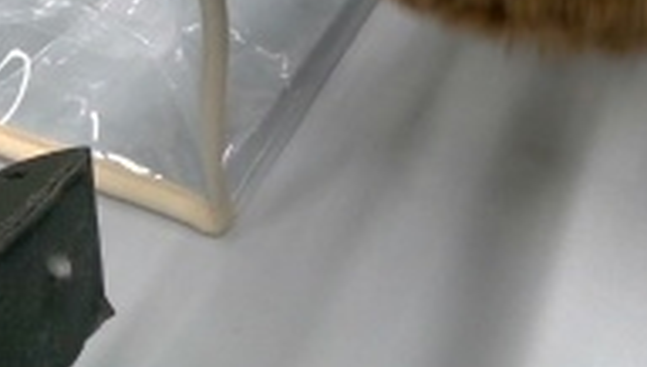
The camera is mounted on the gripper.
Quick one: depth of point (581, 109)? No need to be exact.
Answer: About 0.28 m
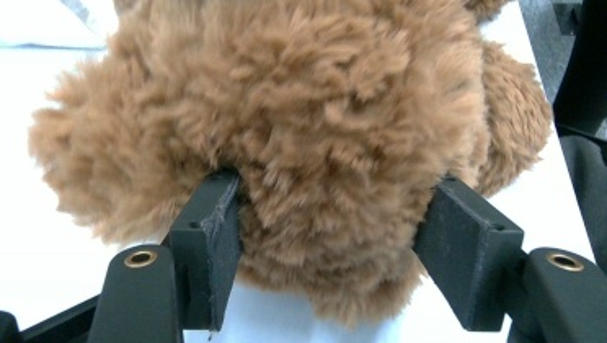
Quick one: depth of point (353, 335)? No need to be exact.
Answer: About 0.15 m
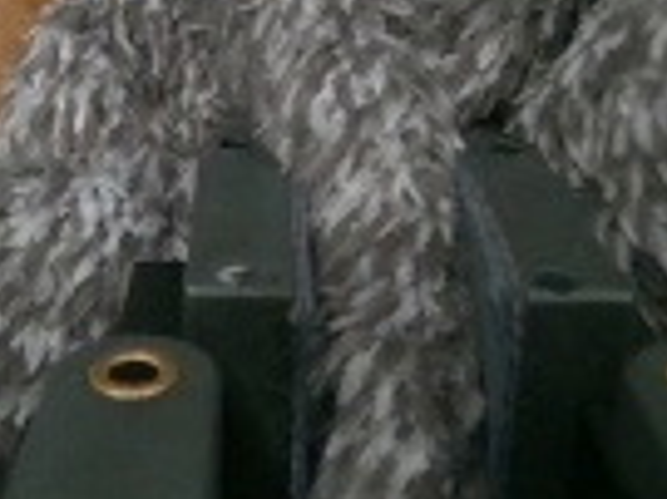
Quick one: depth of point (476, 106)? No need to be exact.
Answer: About 0.10 m
